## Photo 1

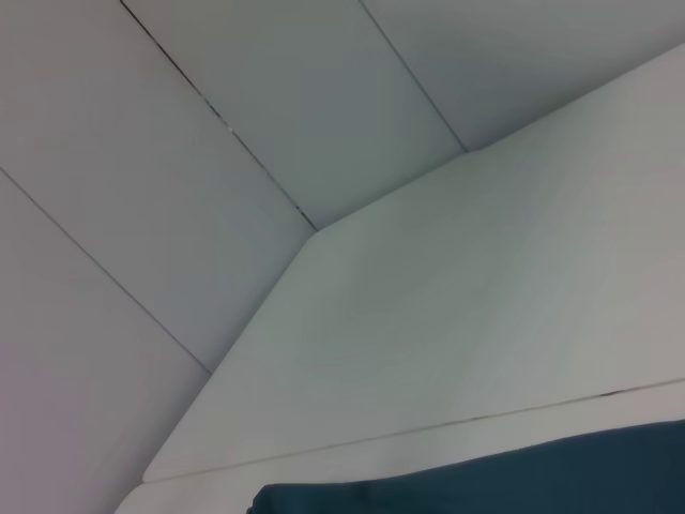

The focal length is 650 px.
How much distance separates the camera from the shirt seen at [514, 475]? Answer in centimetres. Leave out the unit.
44.6
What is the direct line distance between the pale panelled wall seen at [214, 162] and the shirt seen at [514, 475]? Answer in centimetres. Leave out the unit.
87.2
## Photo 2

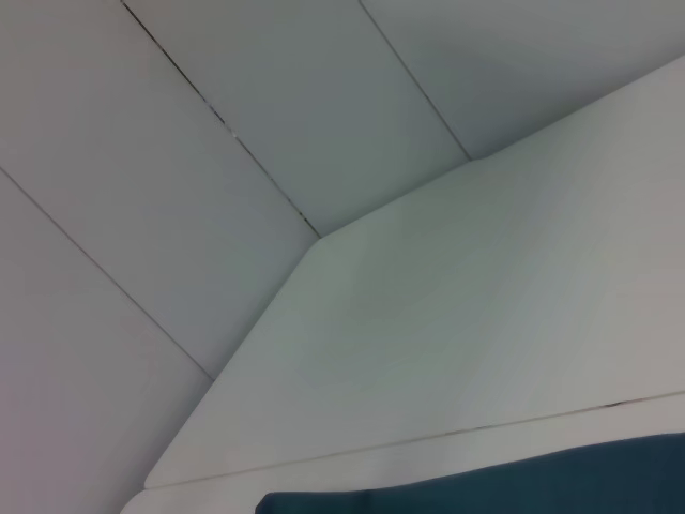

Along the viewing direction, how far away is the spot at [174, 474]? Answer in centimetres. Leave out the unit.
86.3
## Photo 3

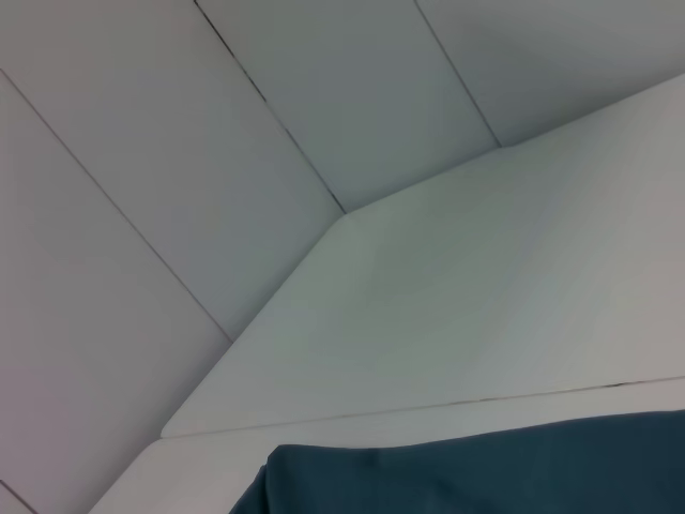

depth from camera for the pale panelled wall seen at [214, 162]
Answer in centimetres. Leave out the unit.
114.6
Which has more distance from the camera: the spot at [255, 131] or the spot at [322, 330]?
spot at [255, 131]
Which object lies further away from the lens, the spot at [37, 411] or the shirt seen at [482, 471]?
spot at [37, 411]
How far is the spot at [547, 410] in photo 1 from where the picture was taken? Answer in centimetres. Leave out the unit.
47.3
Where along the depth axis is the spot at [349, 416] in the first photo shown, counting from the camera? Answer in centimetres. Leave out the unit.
65.7
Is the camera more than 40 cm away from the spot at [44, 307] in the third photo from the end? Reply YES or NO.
YES
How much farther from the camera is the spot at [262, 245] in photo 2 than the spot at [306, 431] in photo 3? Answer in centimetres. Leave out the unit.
52.3
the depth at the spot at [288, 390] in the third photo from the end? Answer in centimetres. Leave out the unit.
80.6
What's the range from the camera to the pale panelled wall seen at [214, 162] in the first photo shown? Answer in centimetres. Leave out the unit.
117.4
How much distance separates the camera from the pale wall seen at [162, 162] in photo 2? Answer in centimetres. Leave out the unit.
110.1
